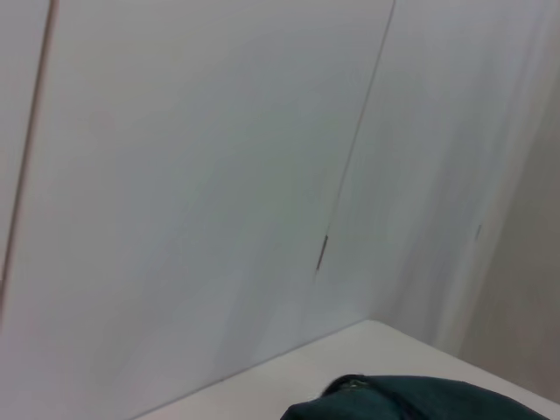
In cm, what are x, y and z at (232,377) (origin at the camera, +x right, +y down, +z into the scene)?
(-4.2, 16.6, 53.9)

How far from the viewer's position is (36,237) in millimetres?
299

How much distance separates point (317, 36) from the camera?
457 mm

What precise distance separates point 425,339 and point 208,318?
867 millimetres

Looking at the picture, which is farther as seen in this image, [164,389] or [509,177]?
[509,177]

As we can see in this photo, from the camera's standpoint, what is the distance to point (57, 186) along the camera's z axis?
29.8 cm

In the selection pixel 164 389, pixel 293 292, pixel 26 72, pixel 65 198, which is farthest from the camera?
pixel 293 292

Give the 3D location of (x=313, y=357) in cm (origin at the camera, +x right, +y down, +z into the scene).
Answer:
(4.7, 17.5, 64.3)

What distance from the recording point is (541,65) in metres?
1.21

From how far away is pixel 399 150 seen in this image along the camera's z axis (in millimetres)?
693

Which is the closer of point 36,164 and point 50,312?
point 36,164

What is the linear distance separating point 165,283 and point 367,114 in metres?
0.30

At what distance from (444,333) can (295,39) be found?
1.11 meters

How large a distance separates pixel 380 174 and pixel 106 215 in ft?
1.35

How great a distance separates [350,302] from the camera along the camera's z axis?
74.1 centimetres

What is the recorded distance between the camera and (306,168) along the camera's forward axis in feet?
1.70

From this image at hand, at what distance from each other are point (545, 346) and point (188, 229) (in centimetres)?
143.9

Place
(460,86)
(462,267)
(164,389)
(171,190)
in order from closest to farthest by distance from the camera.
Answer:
1. (171,190)
2. (164,389)
3. (460,86)
4. (462,267)

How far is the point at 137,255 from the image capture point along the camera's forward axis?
368 mm

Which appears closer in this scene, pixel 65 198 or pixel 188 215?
pixel 65 198

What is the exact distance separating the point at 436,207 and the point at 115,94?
70.8 cm

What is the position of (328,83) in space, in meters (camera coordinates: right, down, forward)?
(0.050, -0.120, 0.497)

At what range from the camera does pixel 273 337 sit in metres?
0.58
